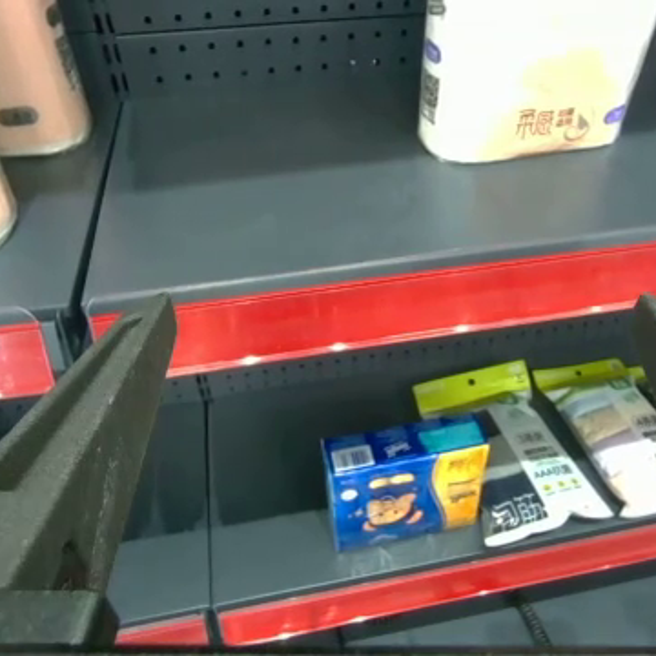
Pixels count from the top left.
For a two-finger grasp, how wide is the blue box located at (405, 471), in millimetres? A rough figure will do. Use a full sentence.
Measured across, the blue box located at (405, 471) comes to 161 mm.

what depth is the blue box located at (405, 471) at
[millimetres] A rough figure will do. Use a full sentence.
From the lens, the blue box located at (405, 471) is about 582 mm away.

